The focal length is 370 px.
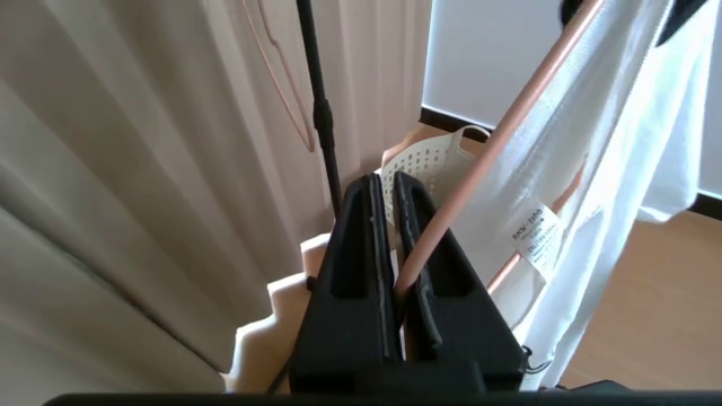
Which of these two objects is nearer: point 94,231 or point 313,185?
point 94,231

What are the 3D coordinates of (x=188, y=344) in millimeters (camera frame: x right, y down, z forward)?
(-417, 350, 907)

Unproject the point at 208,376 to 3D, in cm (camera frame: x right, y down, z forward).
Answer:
(-42.0, 48.8, 103.1)

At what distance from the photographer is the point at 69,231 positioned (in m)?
0.558

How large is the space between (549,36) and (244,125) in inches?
40.60

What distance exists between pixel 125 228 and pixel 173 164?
139 millimetres

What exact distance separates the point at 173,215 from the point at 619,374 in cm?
121.9

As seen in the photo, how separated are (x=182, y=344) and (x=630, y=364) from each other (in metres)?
1.207

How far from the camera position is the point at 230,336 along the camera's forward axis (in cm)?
109.9

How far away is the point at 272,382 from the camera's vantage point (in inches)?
43.14

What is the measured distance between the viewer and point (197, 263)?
841mm

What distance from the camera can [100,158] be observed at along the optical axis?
0.559 m

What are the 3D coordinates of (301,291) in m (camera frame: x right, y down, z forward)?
(-0.192, 0.306, 1.283)

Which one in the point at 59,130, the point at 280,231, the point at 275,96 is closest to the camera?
the point at 59,130

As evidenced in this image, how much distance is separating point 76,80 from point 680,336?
1.539 metres

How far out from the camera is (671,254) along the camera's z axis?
4.032ft

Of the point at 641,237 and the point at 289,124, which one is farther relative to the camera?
the point at 641,237

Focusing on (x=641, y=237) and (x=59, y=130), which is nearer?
(x=59, y=130)

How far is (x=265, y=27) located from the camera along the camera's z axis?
2.273 feet

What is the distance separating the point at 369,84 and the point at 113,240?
29.33 inches

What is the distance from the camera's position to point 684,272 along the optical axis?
1184 mm

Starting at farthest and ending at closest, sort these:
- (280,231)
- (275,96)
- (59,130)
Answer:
(280,231)
(275,96)
(59,130)

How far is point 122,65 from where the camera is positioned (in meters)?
0.527
